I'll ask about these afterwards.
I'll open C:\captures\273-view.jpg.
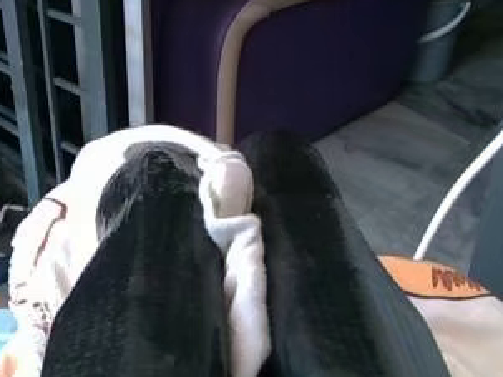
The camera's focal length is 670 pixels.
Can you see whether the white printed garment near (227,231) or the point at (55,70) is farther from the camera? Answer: The point at (55,70)
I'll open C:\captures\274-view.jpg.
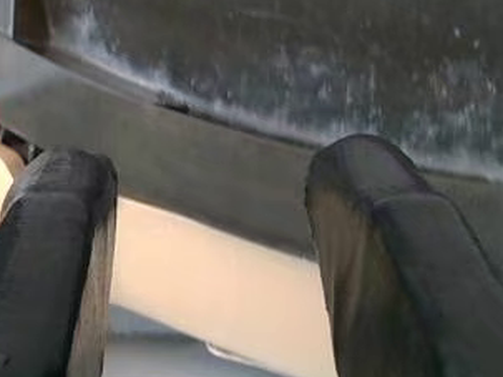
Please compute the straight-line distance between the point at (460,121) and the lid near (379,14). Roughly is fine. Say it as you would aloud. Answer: Five centimetres
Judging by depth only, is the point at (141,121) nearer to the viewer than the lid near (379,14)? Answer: No
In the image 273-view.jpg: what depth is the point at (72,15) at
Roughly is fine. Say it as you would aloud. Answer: One hundred seven centimetres
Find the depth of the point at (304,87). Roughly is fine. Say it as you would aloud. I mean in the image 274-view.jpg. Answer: Twenty-nine centimetres
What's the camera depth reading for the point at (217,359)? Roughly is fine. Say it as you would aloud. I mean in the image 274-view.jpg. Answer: Thirty-eight centimetres
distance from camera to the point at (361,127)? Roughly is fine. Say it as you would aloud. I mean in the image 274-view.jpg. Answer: Twenty-eight centimetres
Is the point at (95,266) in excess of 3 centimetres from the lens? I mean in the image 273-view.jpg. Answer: Yes
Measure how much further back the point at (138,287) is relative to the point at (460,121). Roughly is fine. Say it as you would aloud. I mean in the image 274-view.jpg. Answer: Eight centimetres
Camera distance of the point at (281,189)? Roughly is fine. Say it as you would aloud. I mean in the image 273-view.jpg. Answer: Eight centimetres
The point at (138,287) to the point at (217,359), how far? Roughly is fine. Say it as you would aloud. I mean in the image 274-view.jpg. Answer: Seven centimetres
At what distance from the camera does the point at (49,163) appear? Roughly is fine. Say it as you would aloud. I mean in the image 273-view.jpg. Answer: One hundred twenty-six centimetres
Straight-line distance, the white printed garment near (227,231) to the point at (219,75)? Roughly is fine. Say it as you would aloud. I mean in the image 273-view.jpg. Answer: One hundred twenty-nine centimetres
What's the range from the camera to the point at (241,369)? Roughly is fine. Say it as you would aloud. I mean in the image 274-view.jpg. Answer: Thirty-eight centimetres
